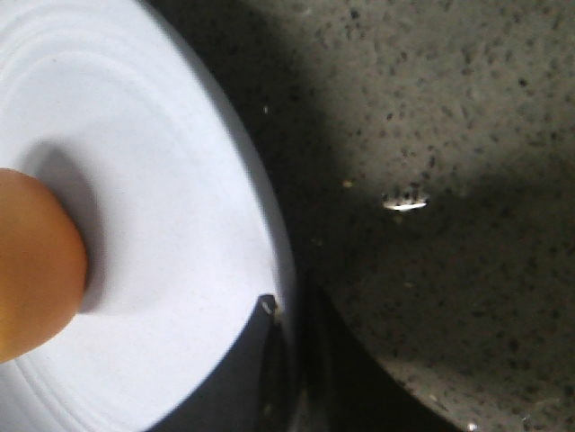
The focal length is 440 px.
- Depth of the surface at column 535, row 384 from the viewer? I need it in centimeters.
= 10.7
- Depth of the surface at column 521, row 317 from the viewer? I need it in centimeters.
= 10.6
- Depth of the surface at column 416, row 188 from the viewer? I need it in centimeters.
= 11.3
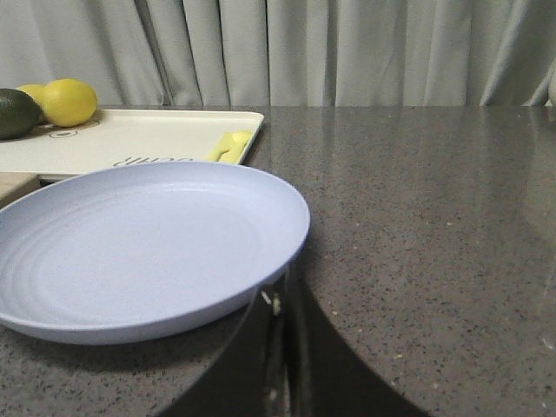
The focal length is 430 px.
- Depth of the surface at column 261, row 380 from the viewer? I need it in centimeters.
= 7.0
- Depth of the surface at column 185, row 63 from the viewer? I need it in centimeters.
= 73.3
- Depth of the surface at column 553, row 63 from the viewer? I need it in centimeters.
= 66.1
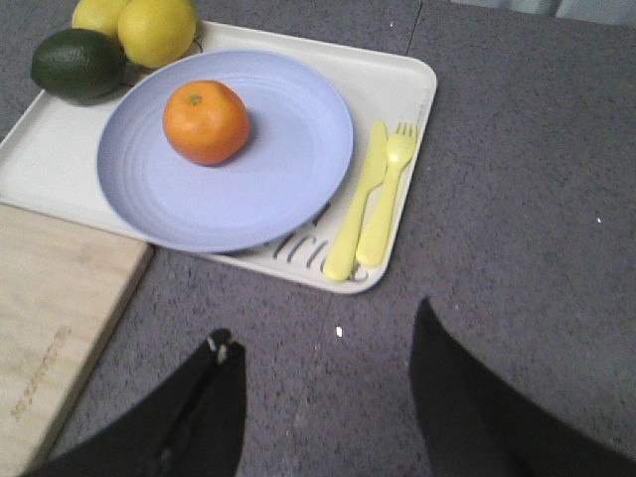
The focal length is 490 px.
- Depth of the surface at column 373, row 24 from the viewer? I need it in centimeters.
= 53.4
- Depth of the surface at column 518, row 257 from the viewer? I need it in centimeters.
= 39.3
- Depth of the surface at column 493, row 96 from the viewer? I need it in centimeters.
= 47.6
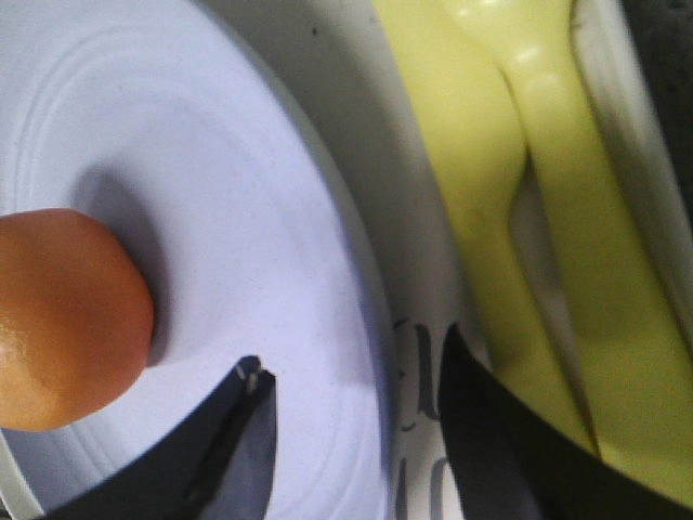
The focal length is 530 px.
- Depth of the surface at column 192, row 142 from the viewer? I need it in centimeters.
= 15.8
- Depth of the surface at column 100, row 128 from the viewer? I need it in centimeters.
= 18.2
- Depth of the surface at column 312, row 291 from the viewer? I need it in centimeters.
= 14.4
